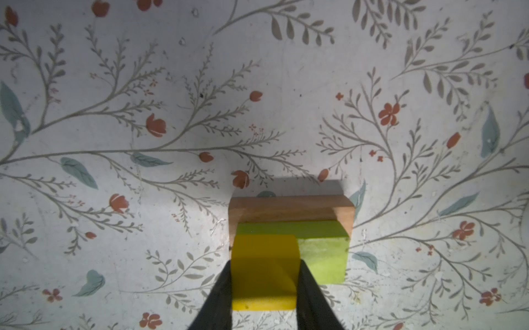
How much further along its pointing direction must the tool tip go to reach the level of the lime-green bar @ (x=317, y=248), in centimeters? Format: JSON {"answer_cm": 0.7}
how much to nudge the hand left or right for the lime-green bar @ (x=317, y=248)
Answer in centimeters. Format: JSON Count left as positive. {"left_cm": -2.9}
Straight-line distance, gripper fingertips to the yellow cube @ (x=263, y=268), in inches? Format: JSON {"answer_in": 0.6}
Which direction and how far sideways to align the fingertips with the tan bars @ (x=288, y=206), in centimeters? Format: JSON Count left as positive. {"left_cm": -1.5}
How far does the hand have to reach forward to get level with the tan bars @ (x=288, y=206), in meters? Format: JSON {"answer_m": 0.026}
